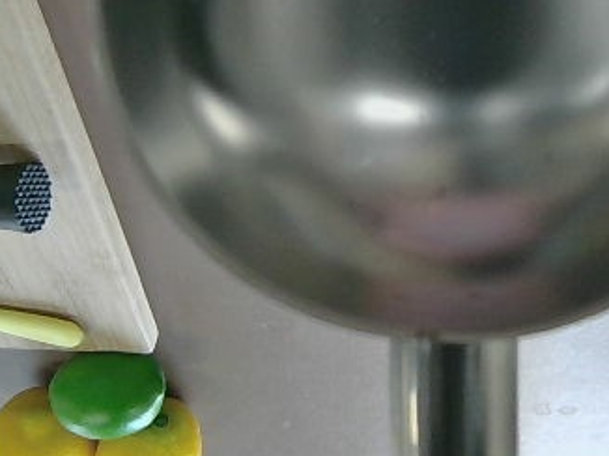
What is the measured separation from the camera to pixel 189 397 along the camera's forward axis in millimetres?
582

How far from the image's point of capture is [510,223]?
0.098 m

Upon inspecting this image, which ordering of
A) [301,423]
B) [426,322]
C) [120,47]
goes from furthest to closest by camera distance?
[301,423] > [120,47] > [426,322]

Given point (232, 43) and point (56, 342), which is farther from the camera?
point (56, 342)

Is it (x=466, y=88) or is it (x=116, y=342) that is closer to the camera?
(x=466, y=88)

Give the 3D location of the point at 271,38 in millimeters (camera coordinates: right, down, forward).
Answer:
(-4, -23, 103)

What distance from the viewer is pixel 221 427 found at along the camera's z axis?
60.9cm

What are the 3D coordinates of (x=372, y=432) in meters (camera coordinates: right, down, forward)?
(0.046, 0.137, 0.592)

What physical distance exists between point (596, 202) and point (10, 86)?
314 mm

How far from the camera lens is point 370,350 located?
1.690 feet

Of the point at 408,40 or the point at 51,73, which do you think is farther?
the point at 51,73

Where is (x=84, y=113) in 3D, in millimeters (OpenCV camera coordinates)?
(-99, -52, 396)

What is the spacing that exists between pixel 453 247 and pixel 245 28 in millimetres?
37

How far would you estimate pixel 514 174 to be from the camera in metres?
0.098

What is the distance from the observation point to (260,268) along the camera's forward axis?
0.347ft

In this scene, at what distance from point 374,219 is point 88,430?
1.500ft

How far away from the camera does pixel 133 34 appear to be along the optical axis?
0.391ft

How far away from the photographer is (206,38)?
4.25 inches

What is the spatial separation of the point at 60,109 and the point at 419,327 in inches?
12.35

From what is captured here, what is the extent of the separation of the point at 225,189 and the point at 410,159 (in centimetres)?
2.4

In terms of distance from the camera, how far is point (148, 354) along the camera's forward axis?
53.0 centimetres

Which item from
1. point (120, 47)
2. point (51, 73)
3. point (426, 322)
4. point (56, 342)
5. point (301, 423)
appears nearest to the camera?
point (426, 322)
